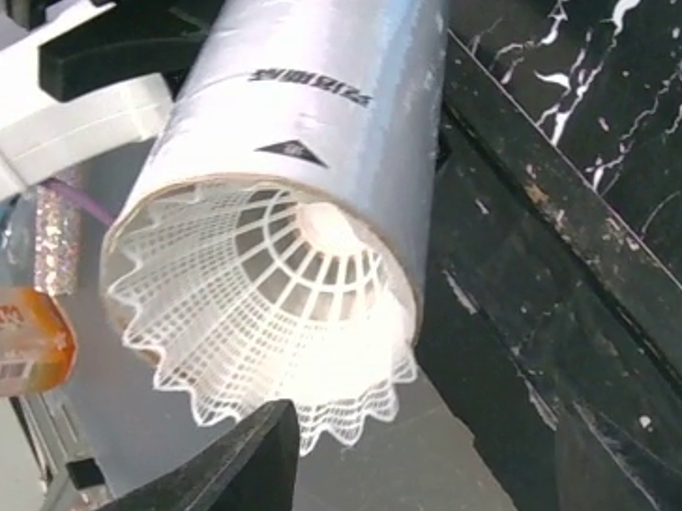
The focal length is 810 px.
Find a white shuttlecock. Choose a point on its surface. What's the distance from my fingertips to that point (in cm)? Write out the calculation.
Where the fingertips would meet: at (425, 422), depth ≈ 14.9 cm
White shuttlecock: at (265, 296), depth ≈ 18.1 cm
Forward = object depth - fingertip depth = 18.1 - 14.9 = 3.2 cm
Right of the fingertips ≈ -3.6 cm
Down from the fingertips ≈ -2.4 cm
Total distance = sqrt(forward^2 + right^2 + down^2) = sqrt(3.2^2 + (-3.6)^2 + (-2.4)^2) = 5.4 cm
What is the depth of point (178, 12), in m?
0.293
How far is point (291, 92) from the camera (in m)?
0.169
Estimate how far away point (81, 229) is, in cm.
75.0
